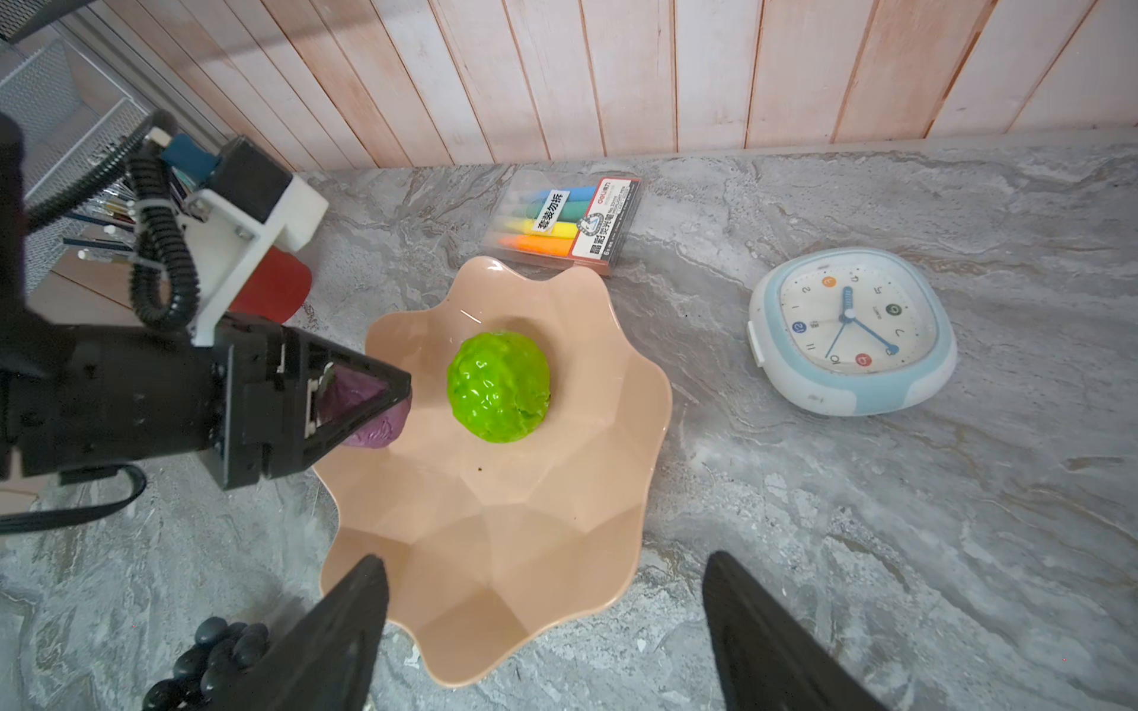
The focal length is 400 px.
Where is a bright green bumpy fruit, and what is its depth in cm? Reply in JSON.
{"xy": [499, 366], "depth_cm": 25.9}
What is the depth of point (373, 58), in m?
0.443
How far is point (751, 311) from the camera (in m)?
0.276
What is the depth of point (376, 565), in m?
0.089
